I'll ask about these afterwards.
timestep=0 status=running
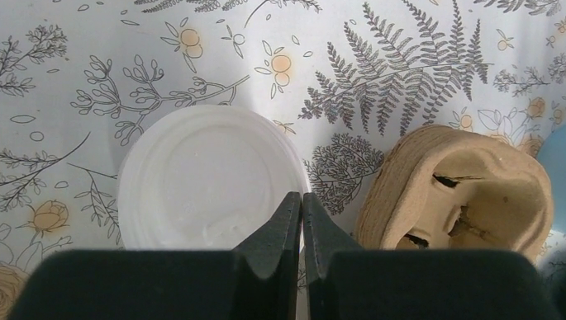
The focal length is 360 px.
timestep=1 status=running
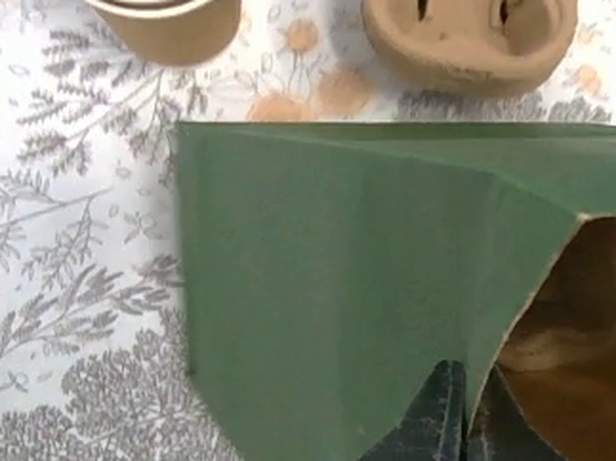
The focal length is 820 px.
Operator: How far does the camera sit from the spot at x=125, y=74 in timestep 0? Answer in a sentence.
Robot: Looking through the camera, the spot at x=125, y=74 in timestep 0 is about 21.2 cm away.
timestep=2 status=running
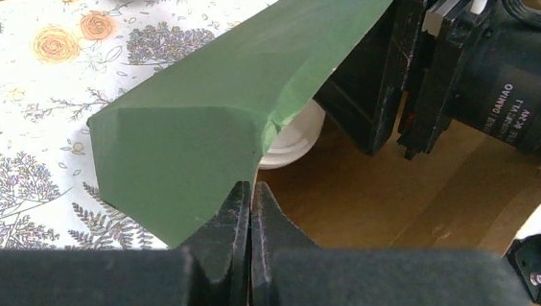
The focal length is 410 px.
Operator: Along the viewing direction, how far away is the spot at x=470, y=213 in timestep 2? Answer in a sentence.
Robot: The distance from the camera to the spot at x=470, y=213 in timestep 2 is 20.4 cm.
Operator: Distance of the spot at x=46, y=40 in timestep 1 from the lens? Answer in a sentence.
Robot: The spot at x=46, y=40 in timestep 1 has a depth from the camera of 47.5 cm.
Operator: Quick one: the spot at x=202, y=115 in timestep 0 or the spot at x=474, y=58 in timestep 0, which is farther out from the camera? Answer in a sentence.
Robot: Of the spot at x=474, y=58 in timestep 0 and the spot at x=202, y=115 in timestep 0, the one farther from the camera is the spot at x=474, y=58 in timestep 0.
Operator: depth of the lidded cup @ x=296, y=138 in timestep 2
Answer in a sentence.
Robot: In camera coordinates, the lidded cup @ x=296, y=138 in timestep 2 has a depth of 26.2 cm.
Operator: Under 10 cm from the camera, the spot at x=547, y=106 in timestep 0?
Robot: Nope
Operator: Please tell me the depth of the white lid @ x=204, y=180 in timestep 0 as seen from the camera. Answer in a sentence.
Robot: The distance from the camera to the white lid @ x=204, y=180 in timestep 0 is 17.8 cm.
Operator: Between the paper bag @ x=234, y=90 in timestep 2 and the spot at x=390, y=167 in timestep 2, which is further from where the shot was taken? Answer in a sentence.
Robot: In terms of distance to the camera, between the spot at x=390, y=167 in timestep 2 and the paper bag @ x=234, y=90 in timestep 2 the larger belongs to the spot at x=390, y=167 in timestep 2.
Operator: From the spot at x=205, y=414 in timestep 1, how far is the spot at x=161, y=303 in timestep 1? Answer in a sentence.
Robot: A straight line from the spot at x=205, y=414 in timestep 1 to the spot at x=161, y=303 in timestep 1 would be 6.1 cm long.
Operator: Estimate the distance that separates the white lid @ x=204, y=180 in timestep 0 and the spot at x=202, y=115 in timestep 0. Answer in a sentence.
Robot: The 3D distance between the white lid @ x=204, y=180 in timestep 0 and the spot at x=202, y=115 in timestep 0 comes to 3.2 cm.
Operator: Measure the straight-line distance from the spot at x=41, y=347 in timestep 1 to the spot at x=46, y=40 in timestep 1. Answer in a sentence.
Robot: The segment joining the spot at x=41, y=347 in timestep 1 and the spot at x=46, y=40 in timestep 1 has a length of 16.3 cm.
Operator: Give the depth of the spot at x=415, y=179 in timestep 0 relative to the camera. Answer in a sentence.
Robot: The distance from the camera to the spot at x=415, y=179 in timestep 0 is 18.0 cm.
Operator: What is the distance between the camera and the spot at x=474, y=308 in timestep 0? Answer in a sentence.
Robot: From the lens, the spot at x=474, y=308 in timestep 0 is about 3.0 cm away.
